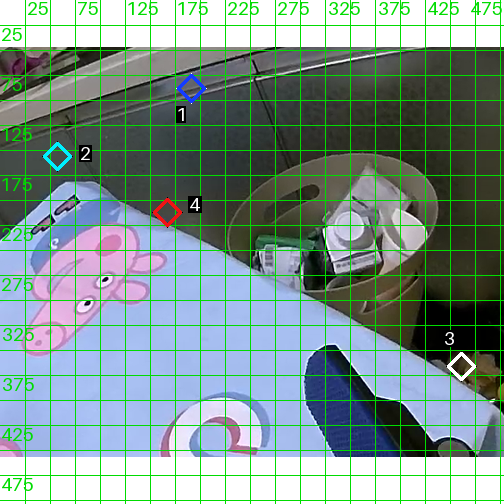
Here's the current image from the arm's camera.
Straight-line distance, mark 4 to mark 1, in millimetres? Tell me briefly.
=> My estimate is 259 millimetres.
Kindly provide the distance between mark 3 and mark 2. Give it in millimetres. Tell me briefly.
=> Close to 834 millimetres.
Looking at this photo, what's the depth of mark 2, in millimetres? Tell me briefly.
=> About 827 millimetres from the camera.
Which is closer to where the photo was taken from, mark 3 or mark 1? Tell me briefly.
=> The closer one is mark 1.
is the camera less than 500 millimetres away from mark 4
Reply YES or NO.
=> NO.
